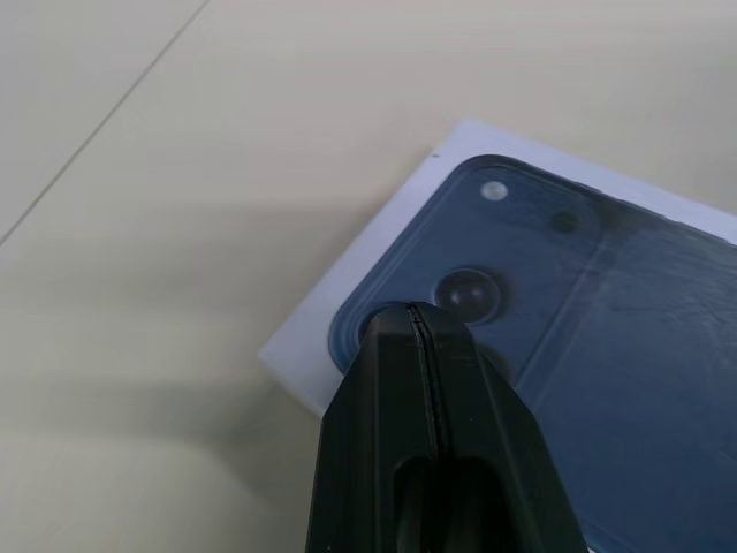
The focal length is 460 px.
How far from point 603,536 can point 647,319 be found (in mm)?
49

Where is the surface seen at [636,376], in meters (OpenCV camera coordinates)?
(0.059, 0.022, 0.098)

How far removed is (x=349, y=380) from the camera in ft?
0.246

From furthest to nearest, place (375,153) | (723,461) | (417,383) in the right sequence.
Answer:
1. (375,153)
2. (723,461)
3. (417,383)

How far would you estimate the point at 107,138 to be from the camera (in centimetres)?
17.1

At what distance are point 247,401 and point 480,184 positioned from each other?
8.6 cm

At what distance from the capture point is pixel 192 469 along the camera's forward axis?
4.34 inches

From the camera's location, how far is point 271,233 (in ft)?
0.460

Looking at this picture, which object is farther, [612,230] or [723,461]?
[612,230]

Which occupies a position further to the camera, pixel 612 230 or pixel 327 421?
pixel 612 230

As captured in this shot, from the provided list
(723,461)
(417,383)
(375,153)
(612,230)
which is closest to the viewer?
(417,383)

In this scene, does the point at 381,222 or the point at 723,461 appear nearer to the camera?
the point at 723,461

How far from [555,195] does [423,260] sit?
4.2 centimetres

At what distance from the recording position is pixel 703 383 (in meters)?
0.096

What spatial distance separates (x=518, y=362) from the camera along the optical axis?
0.102 m

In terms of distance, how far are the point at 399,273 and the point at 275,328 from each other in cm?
3.6

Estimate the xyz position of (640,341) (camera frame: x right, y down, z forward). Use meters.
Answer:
(0.062, 0.015, 0.102)

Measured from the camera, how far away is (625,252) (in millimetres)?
113

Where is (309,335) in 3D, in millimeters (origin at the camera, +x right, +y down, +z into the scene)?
(-15, 14, 113)

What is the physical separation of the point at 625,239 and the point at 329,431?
0.301 ft

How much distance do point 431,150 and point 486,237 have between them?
47mm

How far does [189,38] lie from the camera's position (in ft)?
0.631

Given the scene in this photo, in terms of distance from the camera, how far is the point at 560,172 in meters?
0.128
